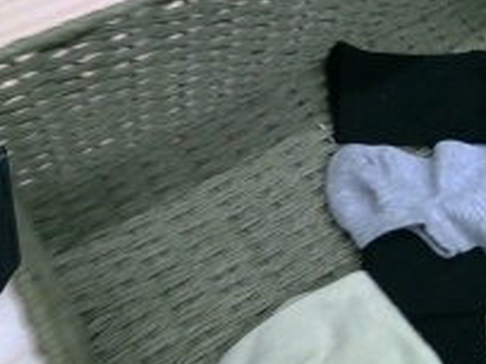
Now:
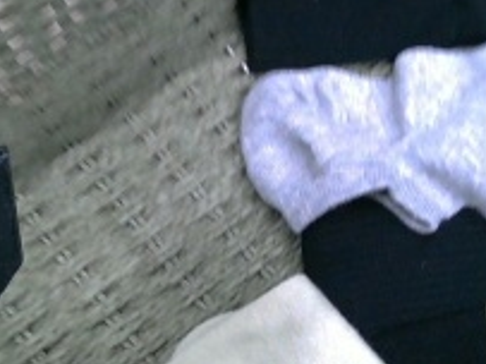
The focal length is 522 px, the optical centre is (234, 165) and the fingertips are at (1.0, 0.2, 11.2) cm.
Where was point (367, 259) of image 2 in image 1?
[406, 270]
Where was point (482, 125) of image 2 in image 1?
out of view
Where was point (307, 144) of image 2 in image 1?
[372, 191]
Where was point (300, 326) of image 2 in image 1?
[361, 300]
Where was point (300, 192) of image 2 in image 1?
[365, 222]
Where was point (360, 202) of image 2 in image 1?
[404, 232]
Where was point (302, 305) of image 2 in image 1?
[364, 288]
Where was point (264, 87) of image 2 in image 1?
[346, 152]
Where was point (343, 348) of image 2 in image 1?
[389, 316]
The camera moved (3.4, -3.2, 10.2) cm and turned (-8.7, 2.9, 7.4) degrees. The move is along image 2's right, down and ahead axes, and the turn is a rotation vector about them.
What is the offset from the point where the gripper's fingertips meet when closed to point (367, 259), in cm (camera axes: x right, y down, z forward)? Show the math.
Match in image 1: (406, 270)
Lens distortion: small
With the camera's turn undone = (406, 270) rotated by (8.7, -2.9, -7.4) degrees = (381, 168)
Parallax in y = 168 − 259 = -91 px
Pixels from centre = 168 − 165 = 3 px
Depth = (focal length × move down − pixels from centre × move ahead) ÷ parallax = (522 × (-3.2) − 3 × 10.2) ÷ (-91) = (-1670.4 − 30.6) ÷ (-91) = -1701 ÷ (-91) = 18.7 cm
Right of the camera = (x − centre x) × depth ÷ focal length = (367 − 234) × 18.7 ÷ 522 = 4.8 cm
Down from the camera = (y − centre y) × depth ÷ focal length = (259 − 165) × 18.7 ÷ 522 = 3.4 cm
Offset = (right, down, depth) − fingertips = (4.8, 3.4, 18.7) − (1.0, 0.2, 11.2) = (3.8, 3.2, 7.5) cm
Is that point where the fingertips would close? no
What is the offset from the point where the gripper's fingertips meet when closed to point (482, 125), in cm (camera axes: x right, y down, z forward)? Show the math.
Match in image 1: out of view, so can't triangulate
Estimated depth ≈ 19.8 cm
Right of the camera = (x − centre x) × depth ÷ focal length = (482 − 234) × 19.8 ÷ 522 = 9.4 cm
Down from the camera = (y − centre y) × depth ÷ focal length = (125 − 165) × 19.8 ÷ 522 = -1.5 cm
Offset = (right, down, depth) − fingertips = (9.4, -1.5, 19.8) − (1.0, 0.2, 11.2) = (8.4, -1.7, 8.6) cm
Is that point where the fingertips would close? no
